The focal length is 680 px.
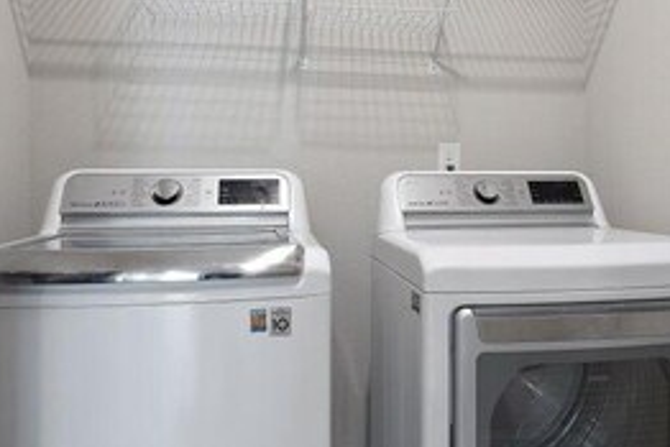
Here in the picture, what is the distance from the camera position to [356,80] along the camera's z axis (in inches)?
86.2

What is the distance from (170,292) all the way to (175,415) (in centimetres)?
22

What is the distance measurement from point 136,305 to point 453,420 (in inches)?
24.4

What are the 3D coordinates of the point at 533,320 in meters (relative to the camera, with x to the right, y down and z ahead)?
(0.38, 0.18, 1.29)

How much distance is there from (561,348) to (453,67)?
1200 mm

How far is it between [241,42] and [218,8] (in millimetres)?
120

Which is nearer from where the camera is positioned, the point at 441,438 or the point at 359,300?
the point at 441,438

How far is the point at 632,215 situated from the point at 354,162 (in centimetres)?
88

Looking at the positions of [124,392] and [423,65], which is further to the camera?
[423,65]

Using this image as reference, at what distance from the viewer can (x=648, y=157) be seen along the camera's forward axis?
6.17ft

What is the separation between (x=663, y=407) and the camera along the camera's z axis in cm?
138

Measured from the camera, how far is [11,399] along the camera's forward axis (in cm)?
124

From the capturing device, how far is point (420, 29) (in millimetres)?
2202

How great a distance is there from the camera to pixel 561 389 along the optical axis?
137 centimetres

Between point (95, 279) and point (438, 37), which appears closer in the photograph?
point (95, 279)

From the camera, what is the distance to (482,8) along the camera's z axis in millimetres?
2211

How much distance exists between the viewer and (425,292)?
1.30 m

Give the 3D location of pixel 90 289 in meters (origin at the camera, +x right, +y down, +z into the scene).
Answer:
(-0.41, 0.11, 1.23)

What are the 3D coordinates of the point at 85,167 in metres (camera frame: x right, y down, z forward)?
(-0.74, -0.18, 2.14)

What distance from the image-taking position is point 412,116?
7.28 feet

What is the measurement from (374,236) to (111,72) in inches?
36.9
